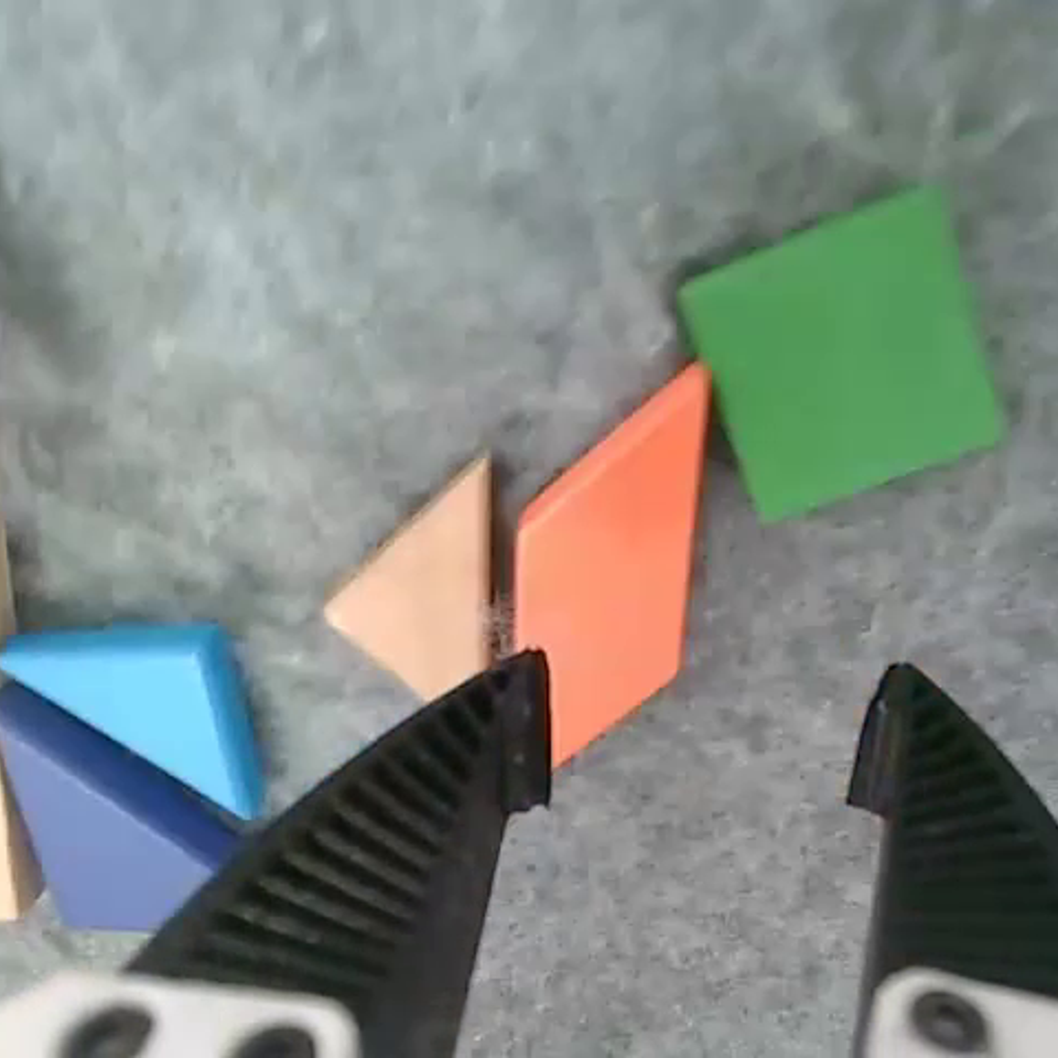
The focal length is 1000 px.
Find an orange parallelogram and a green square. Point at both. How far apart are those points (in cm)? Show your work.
Orange parallelogram: pixel (611, 563), depth ~ 14.8 cm
Green square: pixel (847, 351), depth ~ 13.6 cm
Difference in the image plane ~ 4.3 cm
Depth difference = 14.8 - 13.6 = 1.2 cm
Straight-line distance = sqrt(difference in the image plane**2 + depth difference**2) = sqrt(4.3**2 + 1.2**2) = 4.5 cm
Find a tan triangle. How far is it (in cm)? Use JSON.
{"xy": [433, 602], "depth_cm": 15.3}
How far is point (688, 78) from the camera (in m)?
0.130
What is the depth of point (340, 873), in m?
0.088
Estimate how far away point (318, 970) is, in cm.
7.9
